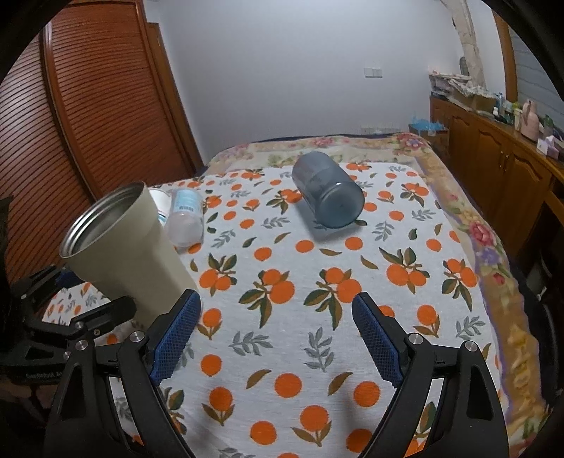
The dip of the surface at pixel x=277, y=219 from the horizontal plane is 0°.
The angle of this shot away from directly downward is 50°.
